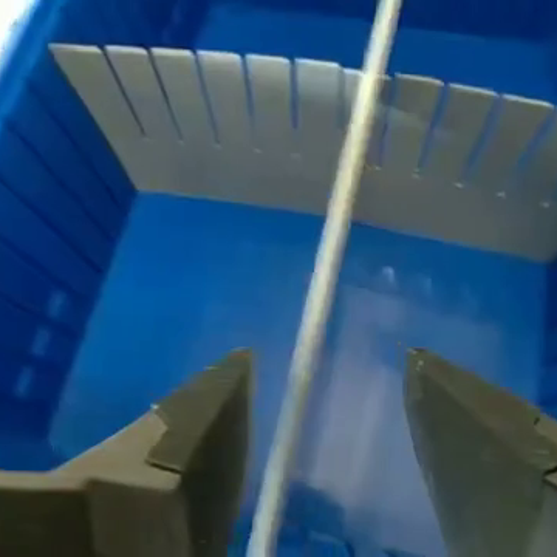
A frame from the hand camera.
the slotted grey divider distance from fingertips:
0.275 metres.
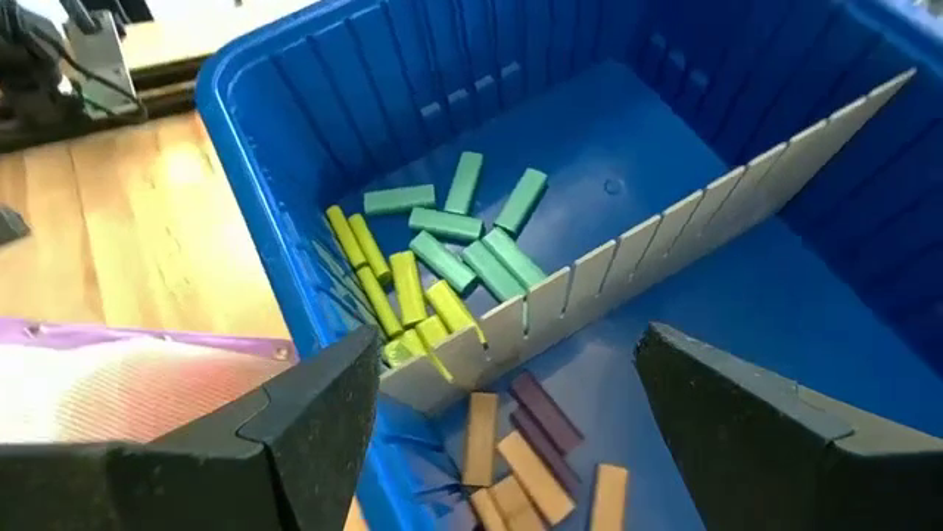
the purple block at pixel (522, 421) distance from fingertips:
0.322 metres.
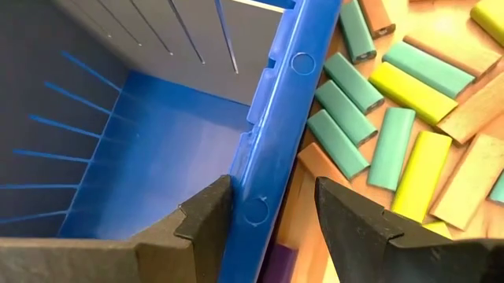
the slotted grey divider at pixel (183, 69) distance from fingertips:
0.182 metres.
